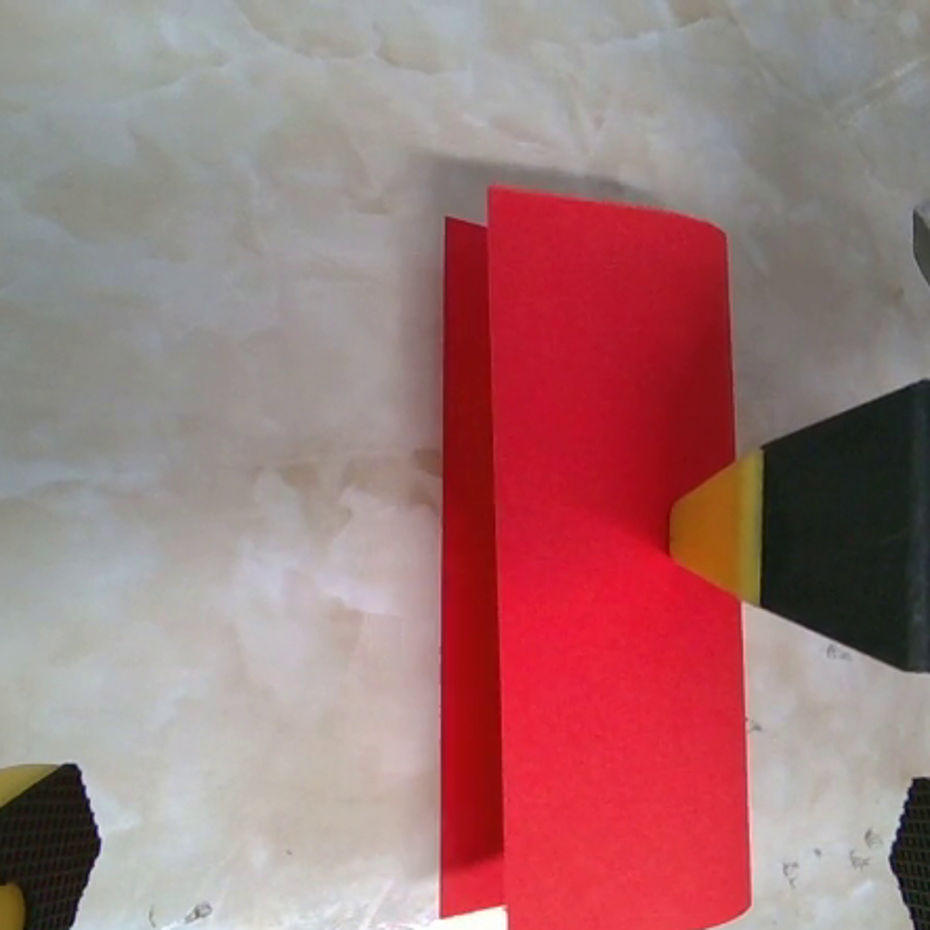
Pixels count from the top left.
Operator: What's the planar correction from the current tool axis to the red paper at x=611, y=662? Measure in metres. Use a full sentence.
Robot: To center the red paper at x=611, y=662 on the tool axis, the gripper moves 0.031 m to the right and 0.058 m down.
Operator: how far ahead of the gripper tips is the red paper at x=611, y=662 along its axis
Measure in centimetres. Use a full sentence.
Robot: Ignoring sideways offset, the red paper at x=611, y=662 is ahead of the fingertips along the gripper's axis by 10.7 cm.
